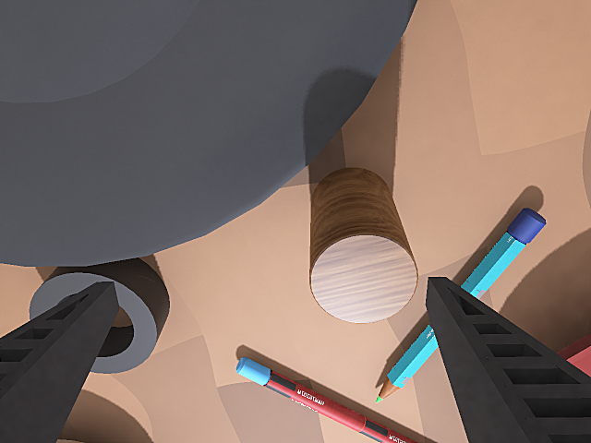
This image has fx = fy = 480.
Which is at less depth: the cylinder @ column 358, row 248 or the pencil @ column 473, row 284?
cylinder

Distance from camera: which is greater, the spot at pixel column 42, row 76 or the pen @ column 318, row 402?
pen @ column 318, row 402

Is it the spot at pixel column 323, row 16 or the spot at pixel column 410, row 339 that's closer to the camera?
spot at pixel column 323, row 16

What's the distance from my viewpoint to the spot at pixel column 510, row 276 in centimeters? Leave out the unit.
19.3

